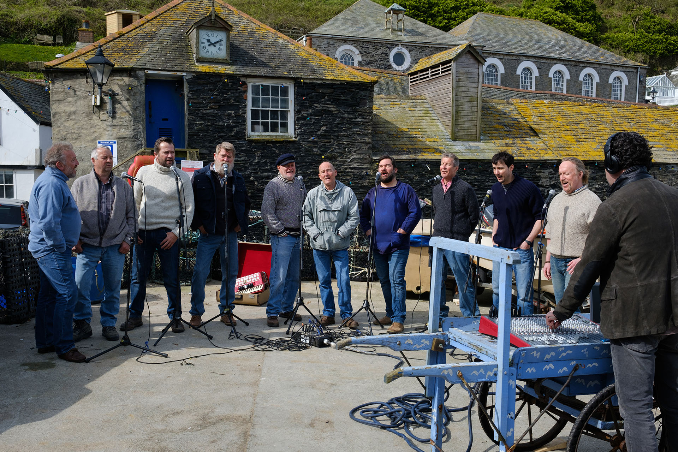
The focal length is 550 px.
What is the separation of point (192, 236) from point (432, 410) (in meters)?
7.13

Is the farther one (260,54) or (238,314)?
(260,54)

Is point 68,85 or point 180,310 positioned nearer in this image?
point 180,310

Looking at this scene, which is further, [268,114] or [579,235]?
[268,114]

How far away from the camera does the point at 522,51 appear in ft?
113

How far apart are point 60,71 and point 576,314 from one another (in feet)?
42.2

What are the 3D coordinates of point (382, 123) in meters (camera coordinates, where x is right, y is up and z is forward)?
(1.27, 3.00, 15.98)

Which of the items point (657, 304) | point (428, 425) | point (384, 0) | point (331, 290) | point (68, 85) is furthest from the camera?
point (384, 0)

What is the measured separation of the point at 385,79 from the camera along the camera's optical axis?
21.5 m

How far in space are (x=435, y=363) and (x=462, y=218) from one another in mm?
3090

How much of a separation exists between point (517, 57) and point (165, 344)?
111ft

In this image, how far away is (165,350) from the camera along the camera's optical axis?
5.41m

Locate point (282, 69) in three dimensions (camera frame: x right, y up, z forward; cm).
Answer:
(-140, 388, 1355)

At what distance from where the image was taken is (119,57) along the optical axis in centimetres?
1283

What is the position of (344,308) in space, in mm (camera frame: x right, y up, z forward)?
(61, -993, 6555)

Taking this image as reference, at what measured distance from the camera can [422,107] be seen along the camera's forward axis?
17500 millimetres

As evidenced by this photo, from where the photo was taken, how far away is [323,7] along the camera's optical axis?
52625 millimetres

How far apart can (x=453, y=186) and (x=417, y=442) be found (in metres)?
3.36

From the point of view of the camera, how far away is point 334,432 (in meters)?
3.63

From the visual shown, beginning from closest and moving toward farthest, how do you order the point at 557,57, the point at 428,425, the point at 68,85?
the point at 428,425 < the point at 68,85 < the point at 557,57

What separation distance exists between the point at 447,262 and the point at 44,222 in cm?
419

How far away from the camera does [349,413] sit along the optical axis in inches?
155

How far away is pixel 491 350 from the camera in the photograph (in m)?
3.00
